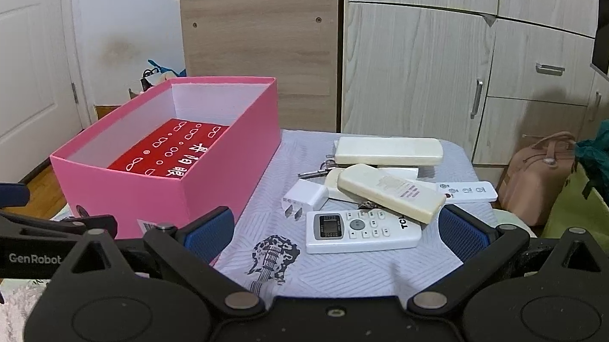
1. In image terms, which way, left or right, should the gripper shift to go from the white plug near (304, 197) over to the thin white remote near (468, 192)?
right
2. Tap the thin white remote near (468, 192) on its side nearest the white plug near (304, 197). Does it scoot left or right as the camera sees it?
right
